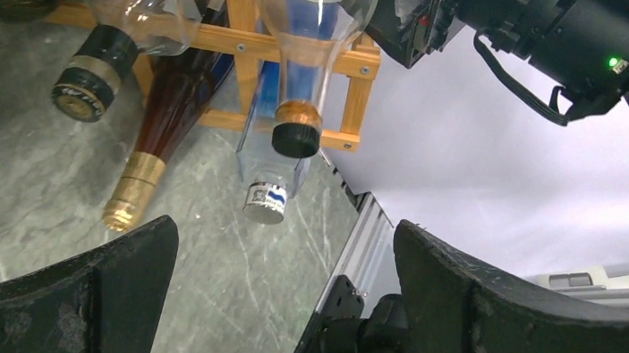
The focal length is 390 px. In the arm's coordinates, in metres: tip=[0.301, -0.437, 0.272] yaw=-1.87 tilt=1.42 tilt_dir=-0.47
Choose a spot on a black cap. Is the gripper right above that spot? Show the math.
Black cap: pixel (296, 138)
Going straight down, the gripper lands at: (51, 295)
Error right in the picture ≈ 0.033 m
Error up in the picture ≈ 0.066 m
Picture right, in the arm's axes = (cos(yaw), sin(yaw)) = (cos(-1.87), sin(-1.87)) = (-0.295, -0.956)
Picture up, in the arm's axes = (-sin(yaw), cos(yaw)) = (0.956, -0.295)
Move = error right * picture right + error up * picture up = 0.033 * (-0.295, -0.956) + 0.066 * (0.956, -0.295) = (0.053, -0.051) m
Target = tip + move = (0.301, -0.437) + (0.053, -0.051) = (0.354, -0.488) m
Distance to move = sqrt(0.053^2 + (-0.051)^2) = 0.074 m
Lined up (within 0.02 m)? 0.074 >= 0.02, so no
